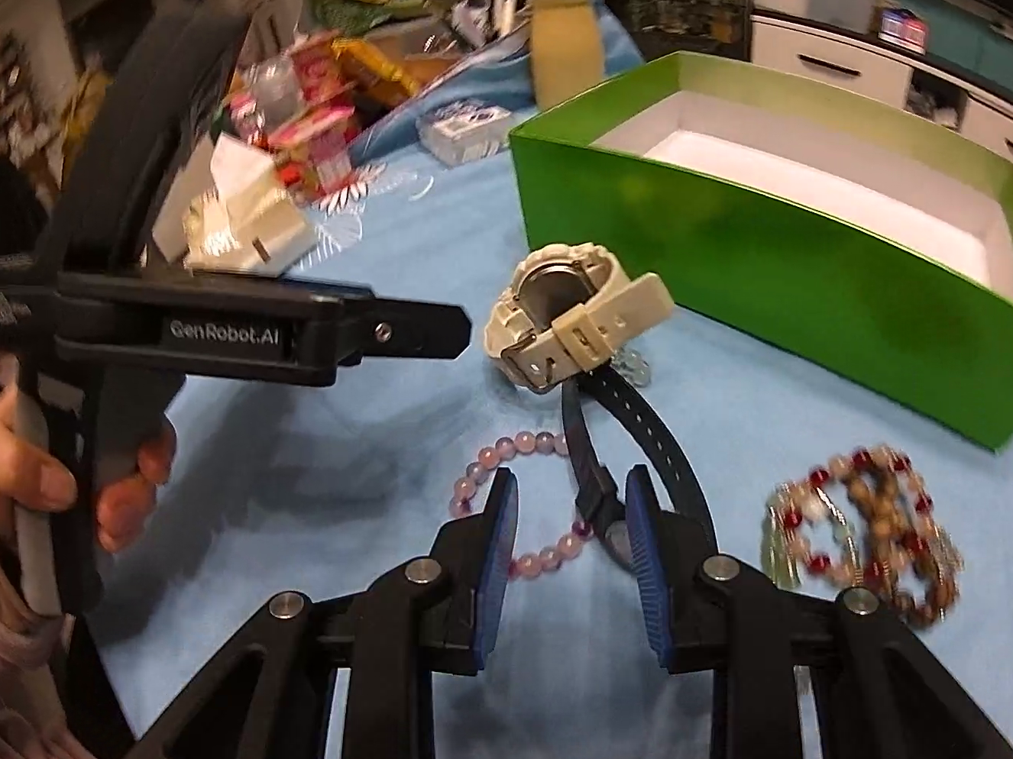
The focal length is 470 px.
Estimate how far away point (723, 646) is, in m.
0.06
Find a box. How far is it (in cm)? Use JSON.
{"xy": [804, 214], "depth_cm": 14.6}
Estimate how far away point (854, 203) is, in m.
0.28
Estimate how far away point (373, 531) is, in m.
0.16
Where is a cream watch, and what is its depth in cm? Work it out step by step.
Location: (580, 327)
Edges: (494, 362), (622, 268)
Apparent span = sqrt((622 - 494)^2 + (362 - 268)^2) = 159 px
True span ≈ 5.8 cm
Distance = focal length * true span / apparent span = 470 * 5.8 / 159 = 17.1 cm
